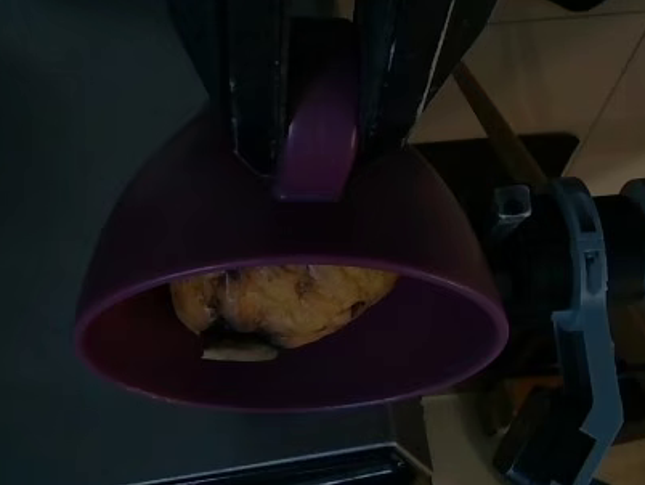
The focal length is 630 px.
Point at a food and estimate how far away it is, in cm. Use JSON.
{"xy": [252, 312], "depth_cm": 15.1}
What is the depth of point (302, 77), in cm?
8.4
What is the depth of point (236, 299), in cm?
15.0
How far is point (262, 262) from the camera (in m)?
0.088
